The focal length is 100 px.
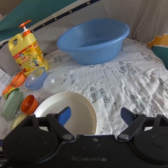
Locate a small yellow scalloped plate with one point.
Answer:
(17, 121)

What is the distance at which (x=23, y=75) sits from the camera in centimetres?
44.8

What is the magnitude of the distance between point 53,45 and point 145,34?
48.1cm

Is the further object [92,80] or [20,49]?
[20,49]

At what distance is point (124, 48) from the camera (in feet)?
1.13

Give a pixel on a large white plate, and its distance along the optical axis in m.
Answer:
[71, 102], 0.246 m

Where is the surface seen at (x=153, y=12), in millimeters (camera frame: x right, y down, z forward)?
(303, -331, 255)

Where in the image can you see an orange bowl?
(29, 104)

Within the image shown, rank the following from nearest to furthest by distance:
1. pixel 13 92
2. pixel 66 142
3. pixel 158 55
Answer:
pixel 66 142 < pixel 158 55 < pixel 13 92

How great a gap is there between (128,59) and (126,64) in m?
0.03

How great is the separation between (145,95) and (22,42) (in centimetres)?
46.7

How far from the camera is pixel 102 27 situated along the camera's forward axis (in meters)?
0.38

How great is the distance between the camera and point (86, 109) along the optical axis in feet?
0.71

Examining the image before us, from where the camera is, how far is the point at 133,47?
0.33m

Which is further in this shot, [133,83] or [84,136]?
[133,83]

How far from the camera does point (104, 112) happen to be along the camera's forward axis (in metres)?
0.20

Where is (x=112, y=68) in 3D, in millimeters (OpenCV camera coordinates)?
(88, -50, 292)

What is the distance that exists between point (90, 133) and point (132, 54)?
0.948ft

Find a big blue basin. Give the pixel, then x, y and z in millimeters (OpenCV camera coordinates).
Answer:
[93,41], at (42, -210, 441)

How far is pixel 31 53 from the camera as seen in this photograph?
13.82 inches

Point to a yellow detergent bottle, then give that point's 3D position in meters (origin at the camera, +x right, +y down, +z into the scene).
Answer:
[28,51], at (-0.239, -0.134, 0.343)

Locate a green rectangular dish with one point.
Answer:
(13, 104)

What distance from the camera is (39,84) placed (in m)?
0.32
